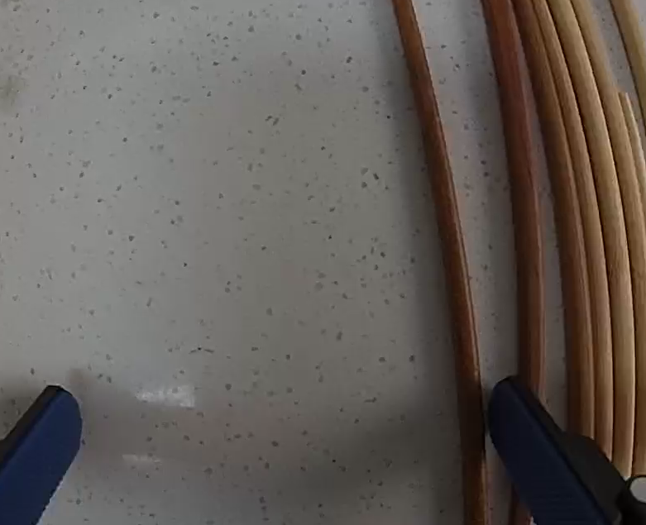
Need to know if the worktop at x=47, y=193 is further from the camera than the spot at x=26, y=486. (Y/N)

Y

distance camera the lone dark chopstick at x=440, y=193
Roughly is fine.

From the viewpoint of this photo, the lone dark chopstick at x=440, y=193 is 121 millimeters away.

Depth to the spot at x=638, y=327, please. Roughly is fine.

The spot at x=638, y=327 has a depth from the camera of 121 millimeters.

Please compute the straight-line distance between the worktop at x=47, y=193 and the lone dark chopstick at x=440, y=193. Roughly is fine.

The 3D distance between the worktop at x=47, y=193 and the lone dark chopstick at x=440, y=193 comes to 99 millimeters.

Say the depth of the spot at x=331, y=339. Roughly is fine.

The camera is separated from the spot at x=331, y=339 by 118 millimeters.

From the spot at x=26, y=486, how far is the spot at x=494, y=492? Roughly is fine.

The spot at x=26, y=486 and the spot at x=494, y=492 are 112 millimeters apart.

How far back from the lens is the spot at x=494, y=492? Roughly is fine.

Along the camera's viewing axis, the spot at x=494, y=492 is 120 millimeters out.

